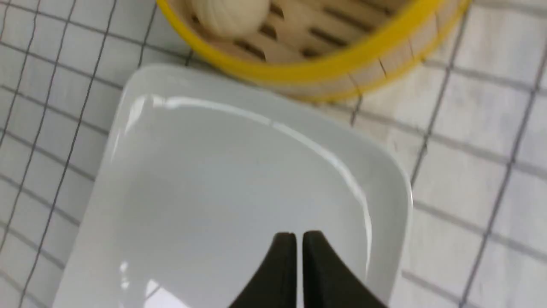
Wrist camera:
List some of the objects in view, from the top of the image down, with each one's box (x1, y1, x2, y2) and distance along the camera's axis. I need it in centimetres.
1. yellow steamer basket: [157, 0, 470, 102]; 27.1 cm
2. white plate: [54, 66, 412, 308]; 31.4 cm

